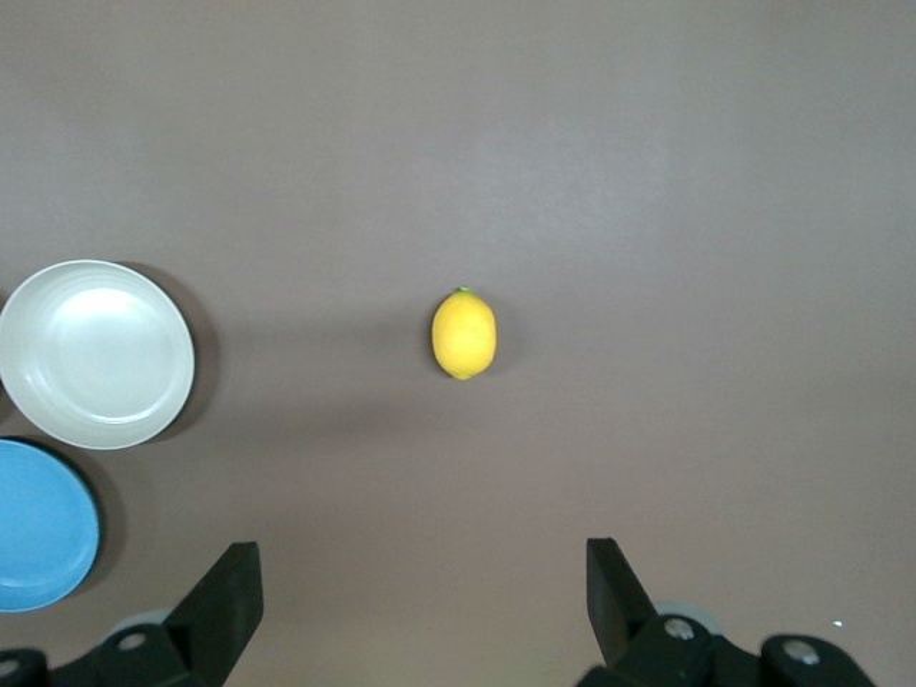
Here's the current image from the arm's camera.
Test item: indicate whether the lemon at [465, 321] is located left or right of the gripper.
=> Right.
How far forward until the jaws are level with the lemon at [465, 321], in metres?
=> Approx. 0.371 m.
